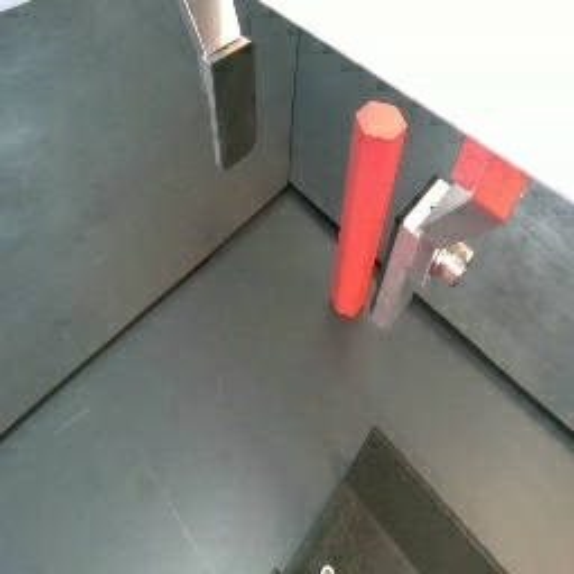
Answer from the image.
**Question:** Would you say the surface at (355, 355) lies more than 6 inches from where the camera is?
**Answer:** yes

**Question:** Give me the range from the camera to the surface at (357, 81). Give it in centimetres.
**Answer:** I'd say 36.6 centimetres.

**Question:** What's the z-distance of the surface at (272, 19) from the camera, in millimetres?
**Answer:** Estimated at 388 millimetres.

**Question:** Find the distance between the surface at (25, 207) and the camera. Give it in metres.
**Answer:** Looks like 0.279 metres.

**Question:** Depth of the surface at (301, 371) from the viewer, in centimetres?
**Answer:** 31.1 centimetres from the camera.

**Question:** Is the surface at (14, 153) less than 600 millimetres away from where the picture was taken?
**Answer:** yes

